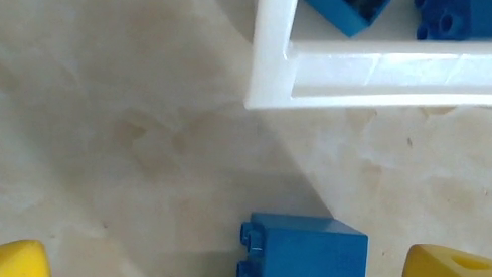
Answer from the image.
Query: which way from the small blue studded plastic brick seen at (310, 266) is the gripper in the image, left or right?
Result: left
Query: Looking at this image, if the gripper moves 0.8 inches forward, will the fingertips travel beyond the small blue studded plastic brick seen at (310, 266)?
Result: No
